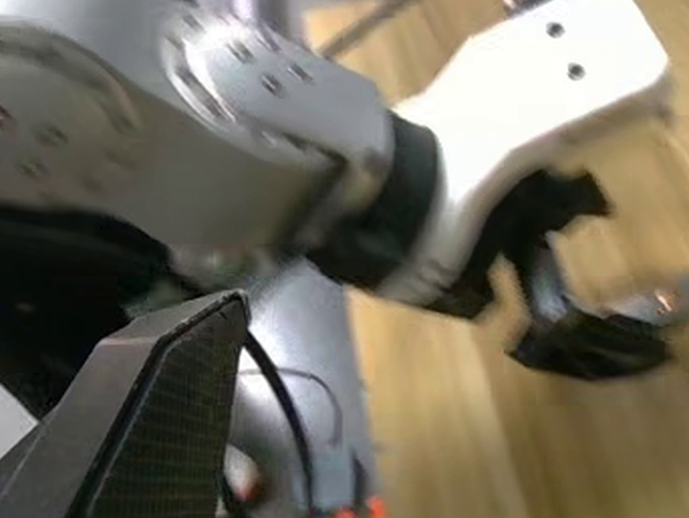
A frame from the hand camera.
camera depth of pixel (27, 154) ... 0.200 meters
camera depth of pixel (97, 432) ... 0.073 meters
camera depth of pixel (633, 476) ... 0.293 meters
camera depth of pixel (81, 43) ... 0.179 meters
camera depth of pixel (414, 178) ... 0.238 meters
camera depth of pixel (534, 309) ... 0.259 meters
